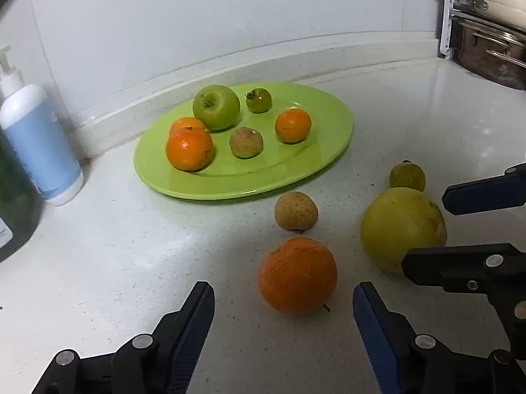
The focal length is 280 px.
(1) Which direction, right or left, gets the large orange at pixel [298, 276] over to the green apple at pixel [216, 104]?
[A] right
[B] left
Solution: B
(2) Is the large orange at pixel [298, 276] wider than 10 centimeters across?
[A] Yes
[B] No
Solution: B
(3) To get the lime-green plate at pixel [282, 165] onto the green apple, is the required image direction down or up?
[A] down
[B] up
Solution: B
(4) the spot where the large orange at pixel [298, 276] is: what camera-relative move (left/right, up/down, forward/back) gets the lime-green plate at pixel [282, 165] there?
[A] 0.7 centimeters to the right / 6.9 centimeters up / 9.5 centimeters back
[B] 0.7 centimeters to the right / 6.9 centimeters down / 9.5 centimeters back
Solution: B
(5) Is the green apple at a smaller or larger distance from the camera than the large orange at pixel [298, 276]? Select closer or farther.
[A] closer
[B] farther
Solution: B
